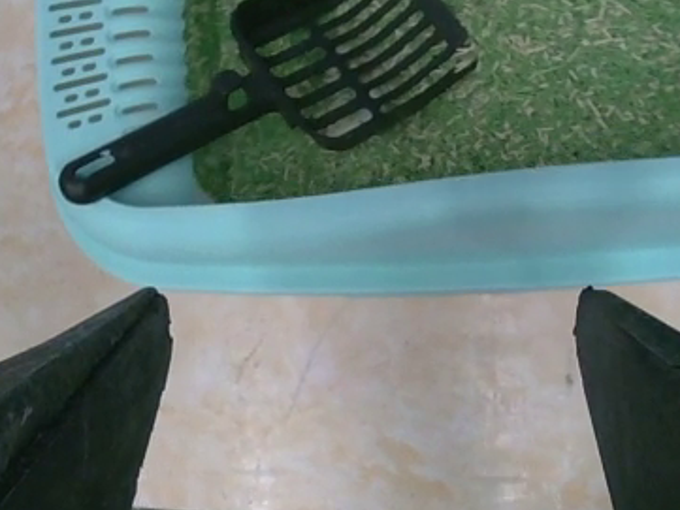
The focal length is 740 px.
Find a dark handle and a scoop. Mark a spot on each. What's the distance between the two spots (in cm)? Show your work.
Dark handle: at (97, 175), depth: about 34.7 cm
Scoop: at (355, 44), depth: about 43.1 cm
Offset across the image: about 14.2 cm
Depth offset = 43.1 - 34.7 = 8.4 cm
Total distance = sqrt(offset across the image^2 + depth offset^2) = sqrt(14.2^2 + 8.4^2) = 16.5 cm
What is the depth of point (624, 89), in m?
0.372
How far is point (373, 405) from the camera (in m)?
0.431
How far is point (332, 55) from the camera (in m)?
0.425
